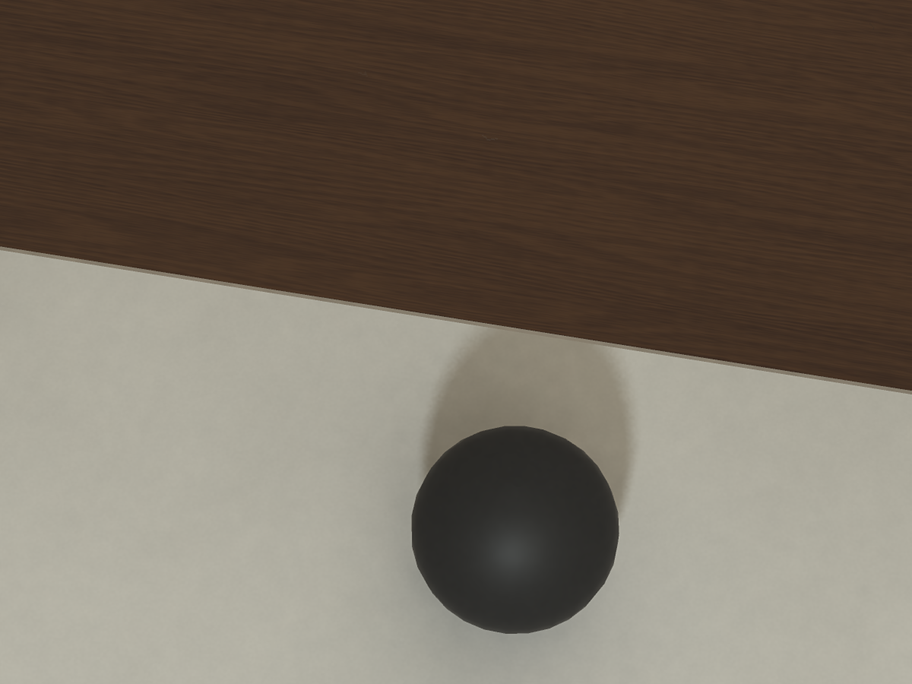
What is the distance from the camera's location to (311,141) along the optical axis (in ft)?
4.974

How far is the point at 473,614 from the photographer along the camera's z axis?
2.049 ft

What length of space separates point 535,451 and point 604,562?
2.5 centimetres

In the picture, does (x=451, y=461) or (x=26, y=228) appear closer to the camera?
(x=451, y=461)

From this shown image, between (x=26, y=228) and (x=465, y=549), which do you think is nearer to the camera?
(x=465, y=549)

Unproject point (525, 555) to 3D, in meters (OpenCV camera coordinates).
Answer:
(0.013, 0.040, 0.614)

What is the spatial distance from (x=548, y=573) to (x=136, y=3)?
97.2 cm

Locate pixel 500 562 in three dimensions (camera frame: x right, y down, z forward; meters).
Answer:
(0.008, 0.041, 0.615)

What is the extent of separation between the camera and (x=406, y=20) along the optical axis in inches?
61.02

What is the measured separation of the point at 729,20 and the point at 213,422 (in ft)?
3.012

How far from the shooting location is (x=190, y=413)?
66.8 centimetres

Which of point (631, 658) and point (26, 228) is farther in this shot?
point (26, 228)

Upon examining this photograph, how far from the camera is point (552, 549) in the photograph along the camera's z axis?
0.615 m

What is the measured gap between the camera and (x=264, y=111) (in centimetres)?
152.4

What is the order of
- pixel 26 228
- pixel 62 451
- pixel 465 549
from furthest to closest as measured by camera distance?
pixel 26 228
pixel 62 451
pixel 465 549

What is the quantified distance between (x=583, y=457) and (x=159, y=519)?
8.8 centimetres

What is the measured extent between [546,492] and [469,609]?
27 mm

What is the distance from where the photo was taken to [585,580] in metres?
0.622

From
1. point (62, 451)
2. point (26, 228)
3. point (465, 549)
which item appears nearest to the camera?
point (465, 549)

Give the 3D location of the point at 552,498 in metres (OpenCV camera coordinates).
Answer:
(0.018, 0.029, 0.616)

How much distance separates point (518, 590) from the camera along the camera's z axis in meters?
0.617

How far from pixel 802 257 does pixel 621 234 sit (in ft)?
0.269

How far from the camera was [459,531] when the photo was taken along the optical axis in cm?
61.7
